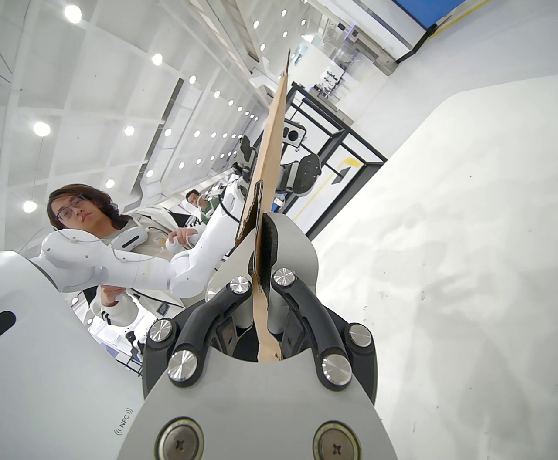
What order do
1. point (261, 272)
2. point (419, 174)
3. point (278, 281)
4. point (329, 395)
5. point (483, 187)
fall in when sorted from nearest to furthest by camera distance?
point (329, 395), point (278, 281), point (261, 272), point (483, 187), point (419, 174)

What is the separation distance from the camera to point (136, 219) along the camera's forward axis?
0.85 m

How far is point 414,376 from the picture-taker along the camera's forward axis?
8.09 inches

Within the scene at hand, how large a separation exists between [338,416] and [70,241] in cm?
59.2

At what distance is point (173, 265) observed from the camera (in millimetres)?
539

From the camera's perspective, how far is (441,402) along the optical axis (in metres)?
0.17

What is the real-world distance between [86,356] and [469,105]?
2.676 ft

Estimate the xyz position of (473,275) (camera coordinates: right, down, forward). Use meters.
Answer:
(0.230, 0.057, 0.210)

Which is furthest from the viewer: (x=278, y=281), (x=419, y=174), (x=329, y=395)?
(x=419, y=174)

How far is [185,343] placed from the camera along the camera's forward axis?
6.4 centimetres

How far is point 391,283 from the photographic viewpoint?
1.014 ft

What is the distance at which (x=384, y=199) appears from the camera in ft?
1.49

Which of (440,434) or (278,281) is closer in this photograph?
(278,281)

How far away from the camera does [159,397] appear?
5.2cm

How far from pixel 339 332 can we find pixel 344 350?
0.043 ft

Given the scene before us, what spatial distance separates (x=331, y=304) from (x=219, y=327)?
386mm

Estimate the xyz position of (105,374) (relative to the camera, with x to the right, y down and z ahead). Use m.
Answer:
(-0.261, 0.247, 0.326)

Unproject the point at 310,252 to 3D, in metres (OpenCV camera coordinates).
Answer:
(0.021, 0.014, 0.101)

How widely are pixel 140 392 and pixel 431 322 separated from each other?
1.483ft

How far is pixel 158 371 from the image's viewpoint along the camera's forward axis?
6.2cm

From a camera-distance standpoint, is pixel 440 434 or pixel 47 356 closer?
pixel 440 434

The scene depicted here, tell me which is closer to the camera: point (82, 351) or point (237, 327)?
point (237, 327)

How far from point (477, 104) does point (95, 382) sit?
0.80 metres
